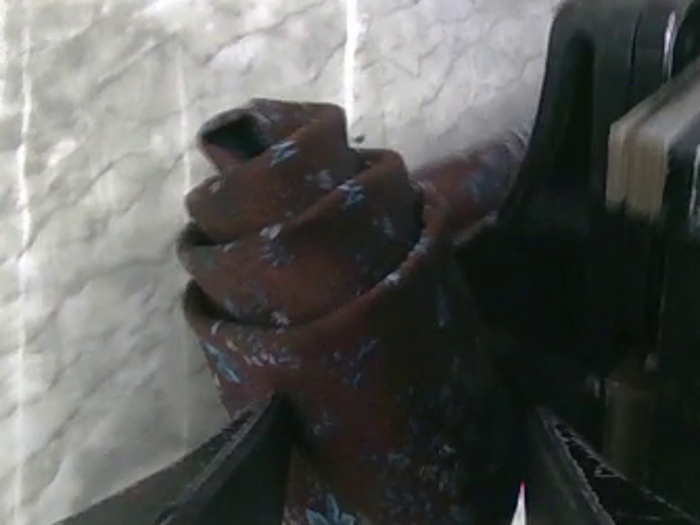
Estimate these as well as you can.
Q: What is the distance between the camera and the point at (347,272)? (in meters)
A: 0.135 meters.
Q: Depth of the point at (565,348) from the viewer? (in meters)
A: 0.140 meters.
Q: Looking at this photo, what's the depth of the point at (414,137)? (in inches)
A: 8.8 inches.
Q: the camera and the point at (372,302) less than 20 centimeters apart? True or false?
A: True.
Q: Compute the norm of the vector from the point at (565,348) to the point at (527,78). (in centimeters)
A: 12.2 centimeters.
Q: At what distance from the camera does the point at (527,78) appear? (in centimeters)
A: 23.9 centimeters.
